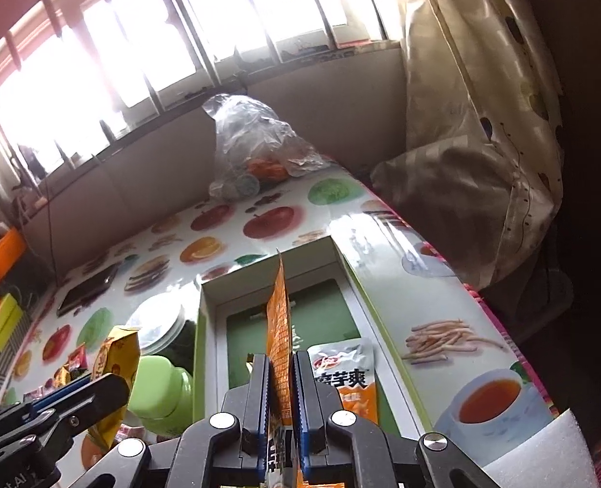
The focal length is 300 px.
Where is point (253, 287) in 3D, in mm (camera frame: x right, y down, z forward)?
(-49, 46, 310)

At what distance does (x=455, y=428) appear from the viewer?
14.6cm

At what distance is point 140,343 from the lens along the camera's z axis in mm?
220

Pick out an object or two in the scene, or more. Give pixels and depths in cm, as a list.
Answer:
- orange pouch [280,323]: 12.4 cm

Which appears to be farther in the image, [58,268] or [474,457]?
[58,268]

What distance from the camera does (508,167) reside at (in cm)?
45.7

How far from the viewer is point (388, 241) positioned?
1.043ft

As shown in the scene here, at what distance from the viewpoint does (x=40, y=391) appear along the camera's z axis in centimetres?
26.4

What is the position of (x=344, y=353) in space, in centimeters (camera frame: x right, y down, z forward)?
(3.5, 8.4, 21.9)

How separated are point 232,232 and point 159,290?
144mm

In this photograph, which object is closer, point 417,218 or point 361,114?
point 417,218

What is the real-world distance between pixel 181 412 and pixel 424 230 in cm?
56.4

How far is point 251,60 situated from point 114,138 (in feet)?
1.201

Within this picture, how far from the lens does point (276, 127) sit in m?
0.473

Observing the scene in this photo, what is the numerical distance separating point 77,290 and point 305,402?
62.7 centimetres

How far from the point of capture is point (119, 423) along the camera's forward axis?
114 mm

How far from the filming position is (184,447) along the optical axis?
0.187ft

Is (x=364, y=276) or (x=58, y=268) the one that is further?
(x=58, y=268)
